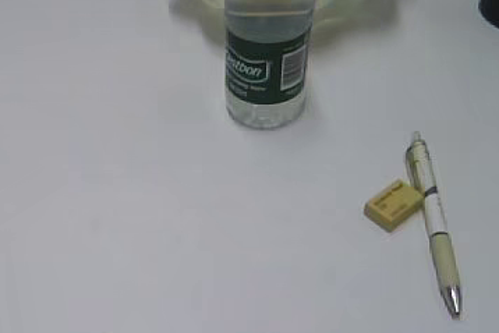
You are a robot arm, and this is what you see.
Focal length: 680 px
<question>What would a ruler say the eraser located at (388,209) is, lengthwise? Roughly is fine. Tell me briefly.</question>
<answer>The overall length of the eraser located at (388,209) works out to 0.03 meters.</answer>
<question>Estimate the eraser located at (388,209)'s real width, not how big it looks in the image. Roughly is fine. Tell me briefly.</question>
<answer>In reality, the eraser located at (388,209) is 0.02 meters wide.</answer>
<question>camera to the eraser located at (388,209) distance pls
Roughly is fine. Tell me briefly.</question>
<answer>The camera is separated from the eraser located at (388,209) by 0.43 meters.</answer>
